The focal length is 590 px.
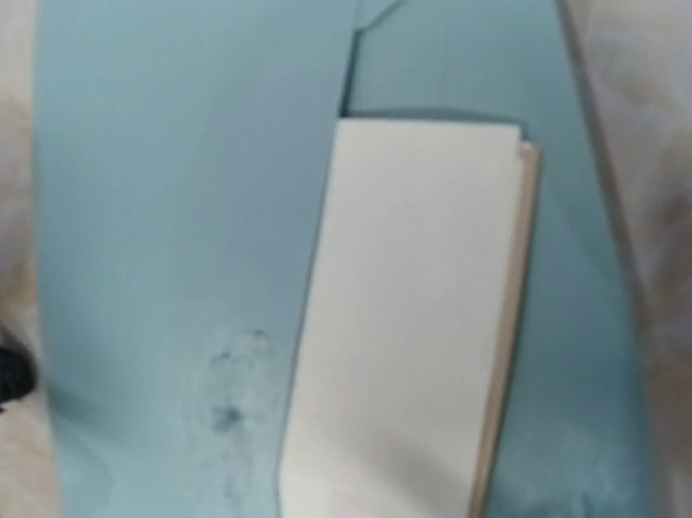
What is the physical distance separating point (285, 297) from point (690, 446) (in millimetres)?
81

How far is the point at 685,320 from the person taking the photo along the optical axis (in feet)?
0.292

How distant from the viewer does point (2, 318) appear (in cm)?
16.9

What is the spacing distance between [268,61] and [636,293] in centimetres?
8.0

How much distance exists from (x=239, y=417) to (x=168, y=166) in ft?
0.194

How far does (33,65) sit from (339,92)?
94 millimetres

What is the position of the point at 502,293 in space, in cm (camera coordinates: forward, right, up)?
(10.0, 2.7, -0.6)

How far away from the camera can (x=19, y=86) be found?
14.8 cm

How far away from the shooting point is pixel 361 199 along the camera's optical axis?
0.109m

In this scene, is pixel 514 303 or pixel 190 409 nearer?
pixel 514 303

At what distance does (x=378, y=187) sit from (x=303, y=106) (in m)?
0.022

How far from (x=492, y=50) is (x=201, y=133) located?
0.205 feet

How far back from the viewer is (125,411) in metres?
0.149

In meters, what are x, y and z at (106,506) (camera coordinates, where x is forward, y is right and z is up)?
(0.162, -0.072, -0.074)

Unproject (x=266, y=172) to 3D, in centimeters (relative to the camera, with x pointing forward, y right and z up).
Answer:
(11.7, -1.6, 1.7)

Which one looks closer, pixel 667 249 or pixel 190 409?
pixel 667 249

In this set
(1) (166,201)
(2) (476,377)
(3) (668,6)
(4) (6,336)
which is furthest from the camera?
(4) (6,336)

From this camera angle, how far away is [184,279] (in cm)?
13.1

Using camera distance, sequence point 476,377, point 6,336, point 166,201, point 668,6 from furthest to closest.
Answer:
1. point 6,336
2. point 166,201
3. point 476,377
4. point 668,6

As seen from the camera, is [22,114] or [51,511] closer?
[22,114]

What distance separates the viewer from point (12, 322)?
16.7 cm

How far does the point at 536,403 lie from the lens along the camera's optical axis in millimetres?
101

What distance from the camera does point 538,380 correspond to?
0.100m
